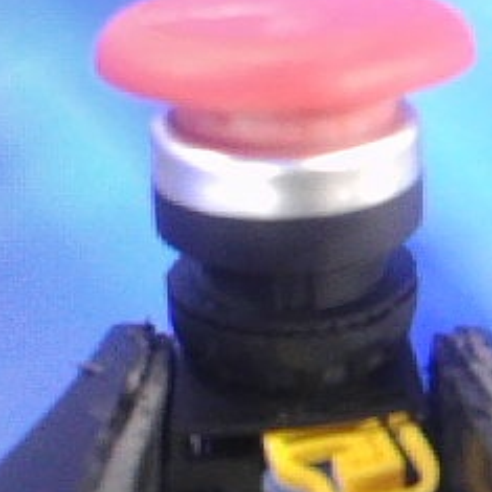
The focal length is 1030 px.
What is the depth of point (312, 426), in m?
0.10
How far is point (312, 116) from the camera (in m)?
0.10
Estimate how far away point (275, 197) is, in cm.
10.5
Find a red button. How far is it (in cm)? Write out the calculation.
Pixel: (300, 63)
Edges: (99, 66), (465, 66)
Size in pixels = 465 - 99 = 366 px
Actual size ≈ 3.9 cm
Depth = focal length * actual size / size in pixels = 1030 * 3.9 / 366 = 11.0 cm
